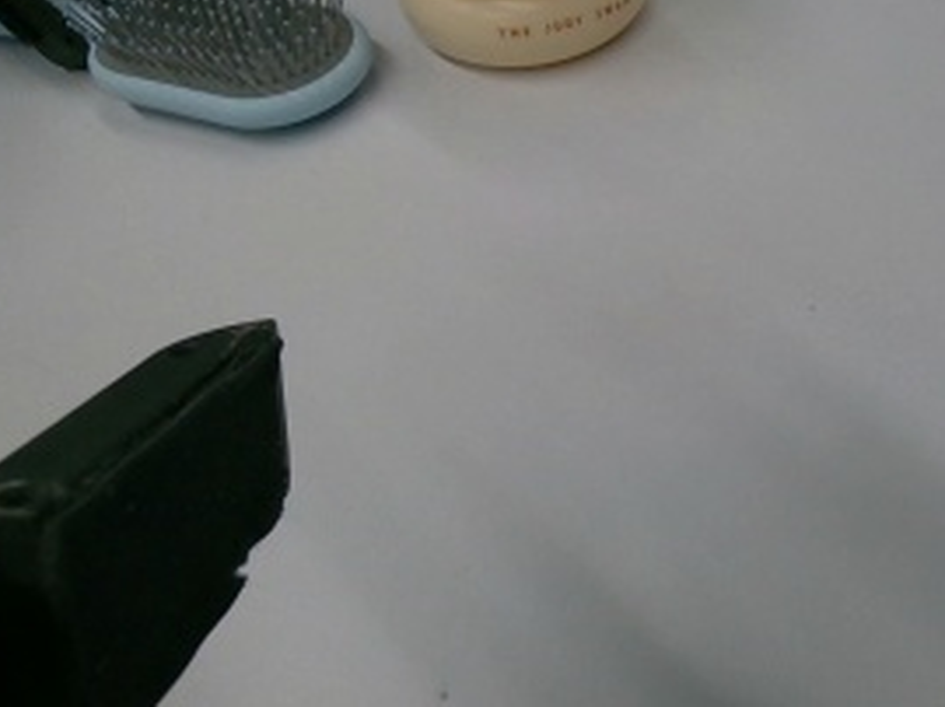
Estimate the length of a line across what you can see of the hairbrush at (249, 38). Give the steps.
Real size ≈ 11.0 cm
Opposite edges: (85, 38), (365, 38)
Apparent size = 365 - 85 = 280 px
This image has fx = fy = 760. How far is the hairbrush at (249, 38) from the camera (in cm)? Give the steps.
Distance = focal length · real size / apparent size = 760 · 11.0 / 280 = 29.9 cm
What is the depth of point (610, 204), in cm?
24.5
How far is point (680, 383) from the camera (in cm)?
19.9
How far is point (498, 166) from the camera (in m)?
0.263
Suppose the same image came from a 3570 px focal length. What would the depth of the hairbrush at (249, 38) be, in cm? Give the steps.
Distance = focal length · real size / apparent size = 3570 · 11.0 / 280 = 140.2 cm
